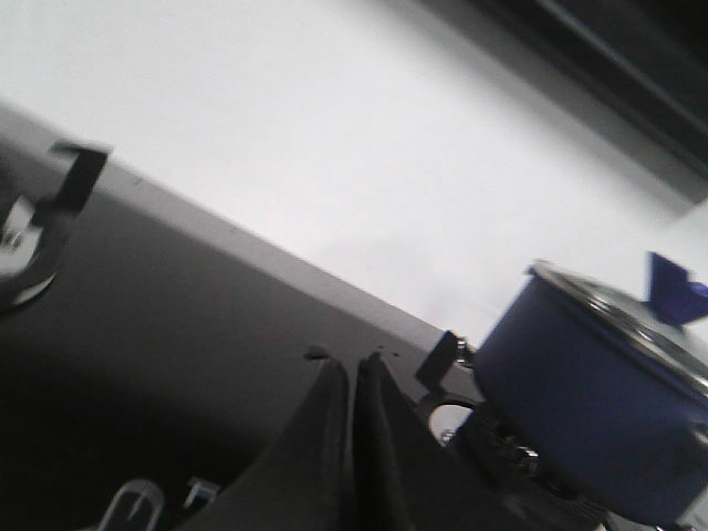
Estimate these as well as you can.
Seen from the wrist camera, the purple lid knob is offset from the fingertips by 19.8cm right.
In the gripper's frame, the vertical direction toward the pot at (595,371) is down.
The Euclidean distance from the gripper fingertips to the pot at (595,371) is 22.9cm.
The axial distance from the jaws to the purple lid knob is 20.0cm.
